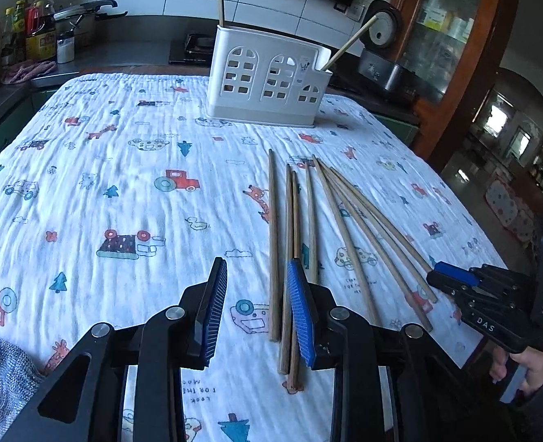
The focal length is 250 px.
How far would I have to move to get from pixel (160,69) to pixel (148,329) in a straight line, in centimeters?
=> ~61.7 centimeters
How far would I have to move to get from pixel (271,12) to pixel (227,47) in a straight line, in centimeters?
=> ~96.3 centimeters
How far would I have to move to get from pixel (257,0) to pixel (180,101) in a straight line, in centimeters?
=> ~92.2 centimeters
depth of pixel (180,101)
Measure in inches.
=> ~14.6 inches
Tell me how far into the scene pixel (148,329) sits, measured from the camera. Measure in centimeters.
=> ~6.8 centimeters
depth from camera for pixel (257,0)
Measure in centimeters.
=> ~81.8 centimeters
